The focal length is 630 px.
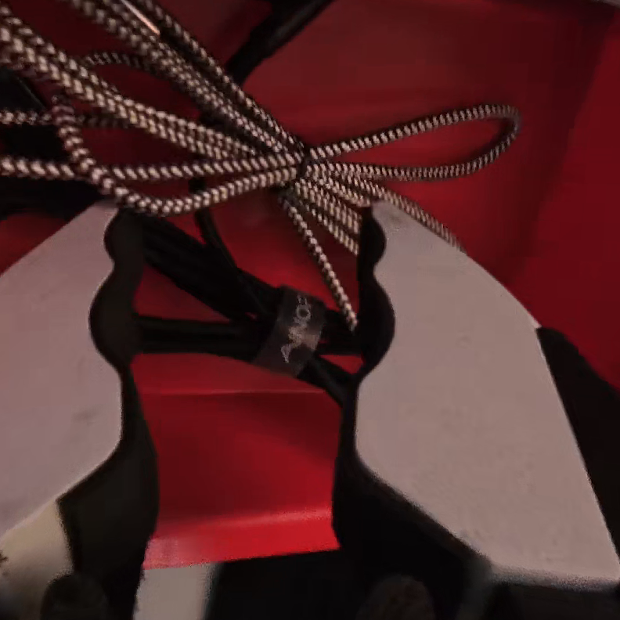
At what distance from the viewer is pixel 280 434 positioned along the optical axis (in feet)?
0.66

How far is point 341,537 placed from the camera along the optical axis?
0.08 m

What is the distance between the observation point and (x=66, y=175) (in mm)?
114

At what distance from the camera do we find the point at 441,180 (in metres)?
0.20

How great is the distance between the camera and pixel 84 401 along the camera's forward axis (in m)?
0.08

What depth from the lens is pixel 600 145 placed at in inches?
7.61

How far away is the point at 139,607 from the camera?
250mm
